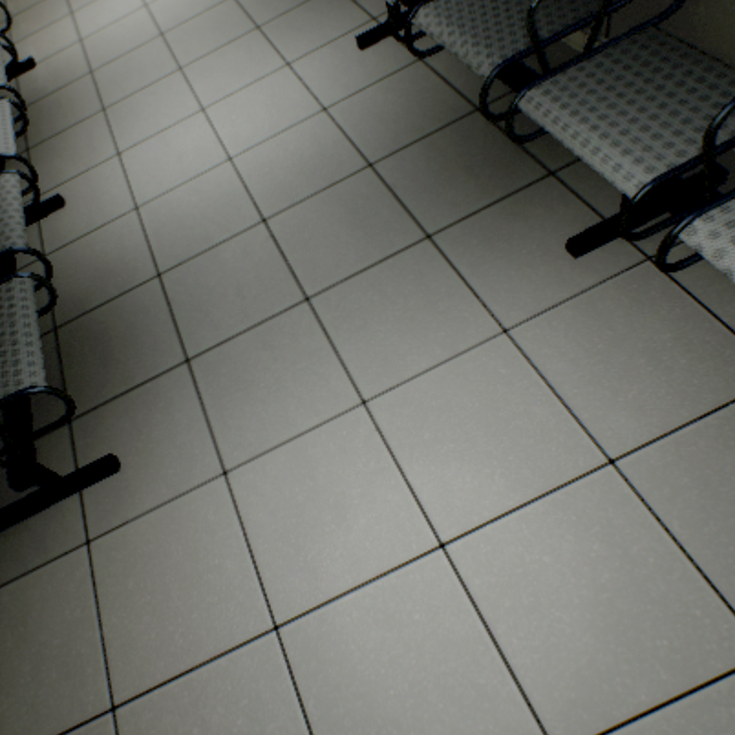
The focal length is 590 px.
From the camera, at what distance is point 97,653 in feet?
5.30

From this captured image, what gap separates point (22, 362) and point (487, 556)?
143 cm

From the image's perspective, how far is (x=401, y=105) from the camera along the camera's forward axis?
8.61 feet

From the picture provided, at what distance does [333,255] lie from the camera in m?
2.24

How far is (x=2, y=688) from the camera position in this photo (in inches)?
63.4

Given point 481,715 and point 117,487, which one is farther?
point 117,487

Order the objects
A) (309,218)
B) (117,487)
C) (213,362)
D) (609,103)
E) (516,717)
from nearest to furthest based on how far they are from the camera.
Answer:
(516,717) → (609,103) → (117,487) → (213,362) → (309,218)

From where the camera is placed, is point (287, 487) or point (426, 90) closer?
point (287, 487)

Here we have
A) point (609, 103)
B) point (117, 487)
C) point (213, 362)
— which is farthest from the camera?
point (213, 362)

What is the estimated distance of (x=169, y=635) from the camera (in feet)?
5.29

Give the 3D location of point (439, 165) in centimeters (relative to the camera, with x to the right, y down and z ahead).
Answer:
(27, -81, 237)

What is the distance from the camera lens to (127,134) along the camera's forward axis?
2996 mm

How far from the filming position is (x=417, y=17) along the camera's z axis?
2148 millimetres

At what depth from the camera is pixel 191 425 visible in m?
1.96

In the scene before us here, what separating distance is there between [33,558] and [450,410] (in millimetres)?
1431

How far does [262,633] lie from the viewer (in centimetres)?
157

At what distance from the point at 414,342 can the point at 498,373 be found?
29 centimetres

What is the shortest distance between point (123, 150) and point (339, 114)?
1171 millimetres

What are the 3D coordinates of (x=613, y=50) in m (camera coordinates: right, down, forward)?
(0.70, -0.92, 1.80)

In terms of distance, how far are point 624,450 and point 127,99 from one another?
10.2 ft

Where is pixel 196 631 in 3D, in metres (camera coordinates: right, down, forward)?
(-0.49, 0.74, 1.60)

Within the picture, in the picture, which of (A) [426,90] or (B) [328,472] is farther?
(A) [426,90]

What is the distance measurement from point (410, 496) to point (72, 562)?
1.10 m
